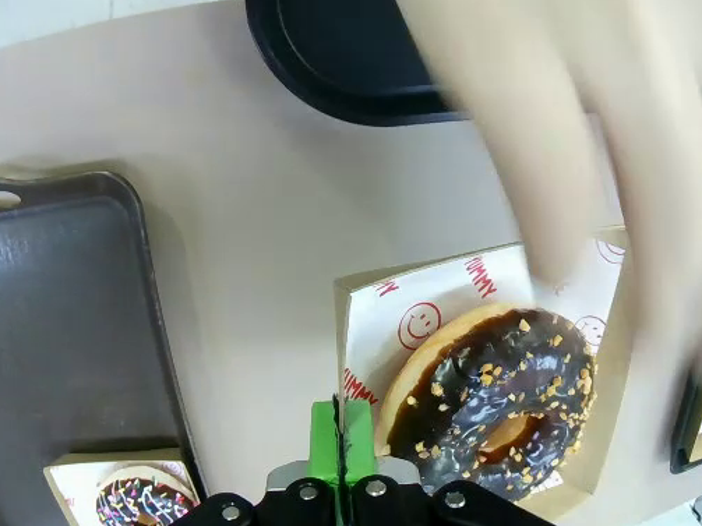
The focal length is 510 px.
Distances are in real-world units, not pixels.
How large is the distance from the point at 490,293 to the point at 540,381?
0.033 metres

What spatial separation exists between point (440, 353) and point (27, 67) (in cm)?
34.4

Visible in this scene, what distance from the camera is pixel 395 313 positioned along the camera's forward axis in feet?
0.469

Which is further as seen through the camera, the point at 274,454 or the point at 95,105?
the point at 274,454

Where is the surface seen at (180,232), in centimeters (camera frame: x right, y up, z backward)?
(-12.1, 2.2, -34.7)

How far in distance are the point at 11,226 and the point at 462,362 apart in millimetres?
344

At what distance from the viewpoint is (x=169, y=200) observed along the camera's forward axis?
1.113ft

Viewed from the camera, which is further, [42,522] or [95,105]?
[42,522]

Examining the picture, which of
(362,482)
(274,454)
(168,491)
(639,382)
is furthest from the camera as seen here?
(639,382)

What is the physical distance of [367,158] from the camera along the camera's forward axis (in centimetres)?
35.3

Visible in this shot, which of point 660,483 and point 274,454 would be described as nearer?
point 274,454

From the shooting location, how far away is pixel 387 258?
0.375 metres

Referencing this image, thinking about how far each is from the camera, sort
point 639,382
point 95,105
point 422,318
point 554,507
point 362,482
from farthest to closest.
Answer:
point 639,382
point 95,105
point 554,507
point 422,318
point 362,482

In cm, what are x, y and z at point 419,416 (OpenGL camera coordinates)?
(2.0, -4.5, -14.3)

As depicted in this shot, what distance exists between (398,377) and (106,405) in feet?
1.050

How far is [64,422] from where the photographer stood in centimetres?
37.0

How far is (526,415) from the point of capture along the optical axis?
0.159 metres

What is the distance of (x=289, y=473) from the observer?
11.0cm

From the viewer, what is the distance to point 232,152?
0.337m

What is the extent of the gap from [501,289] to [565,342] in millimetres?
28

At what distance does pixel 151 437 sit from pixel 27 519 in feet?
0.665

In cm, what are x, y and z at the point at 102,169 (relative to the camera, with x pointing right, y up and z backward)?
(-17.6, 6.7, -32.5)

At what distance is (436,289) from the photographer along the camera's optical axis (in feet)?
0.480
